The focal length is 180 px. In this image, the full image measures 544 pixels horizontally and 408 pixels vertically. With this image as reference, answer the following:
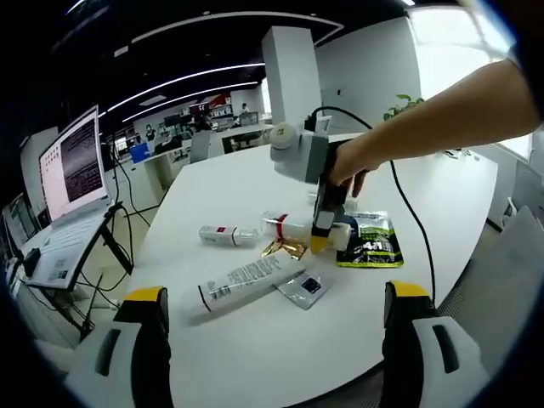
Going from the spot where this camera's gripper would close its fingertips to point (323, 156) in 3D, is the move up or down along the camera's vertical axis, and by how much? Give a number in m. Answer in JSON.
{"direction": "up", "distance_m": 0.108}

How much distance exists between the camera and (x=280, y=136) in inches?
8.05

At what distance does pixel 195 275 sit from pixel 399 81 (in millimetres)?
3043

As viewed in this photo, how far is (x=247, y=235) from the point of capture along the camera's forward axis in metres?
0.329

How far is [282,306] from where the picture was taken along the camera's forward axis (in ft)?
0.705

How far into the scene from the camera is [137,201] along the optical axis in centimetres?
205.8

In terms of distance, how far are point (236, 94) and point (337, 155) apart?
20.102 feet

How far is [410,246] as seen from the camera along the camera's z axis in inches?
10.12

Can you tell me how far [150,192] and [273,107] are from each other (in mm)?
2488

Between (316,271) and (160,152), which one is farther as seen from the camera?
(160,152)

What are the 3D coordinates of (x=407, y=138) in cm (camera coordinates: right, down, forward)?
(14.3, -7.0, 14.7)

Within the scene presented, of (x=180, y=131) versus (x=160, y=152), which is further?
(x=180, y=131)

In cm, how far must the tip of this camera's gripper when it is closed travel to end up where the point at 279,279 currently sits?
13.4

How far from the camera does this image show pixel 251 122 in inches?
141.09

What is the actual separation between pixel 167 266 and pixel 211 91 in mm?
6188

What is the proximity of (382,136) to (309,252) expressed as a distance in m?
0.216

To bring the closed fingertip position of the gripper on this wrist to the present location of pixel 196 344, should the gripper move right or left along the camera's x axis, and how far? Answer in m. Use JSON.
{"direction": "left", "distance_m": 0.101}

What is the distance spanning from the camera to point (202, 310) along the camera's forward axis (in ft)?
0.658

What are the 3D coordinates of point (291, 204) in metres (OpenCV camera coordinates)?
(0.040, 0.003, 0.446)

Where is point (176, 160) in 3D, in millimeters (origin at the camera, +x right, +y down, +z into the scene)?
(-1698, -733, 2672)

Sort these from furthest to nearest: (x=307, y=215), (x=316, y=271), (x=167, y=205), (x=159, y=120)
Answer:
(x=159, y=120) → (x=167, y=205) → (x=307, y=215) → (x=316, y=271)

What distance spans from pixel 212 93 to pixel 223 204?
596.3 centimetres

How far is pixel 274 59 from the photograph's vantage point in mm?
2286

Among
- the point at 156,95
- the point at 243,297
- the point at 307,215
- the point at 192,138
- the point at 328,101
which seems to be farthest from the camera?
the point at 156,95

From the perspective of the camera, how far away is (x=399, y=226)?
310 millimetres

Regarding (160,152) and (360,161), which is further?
(160,152)

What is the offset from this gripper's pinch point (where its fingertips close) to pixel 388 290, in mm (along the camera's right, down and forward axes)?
(71, 2, -41)
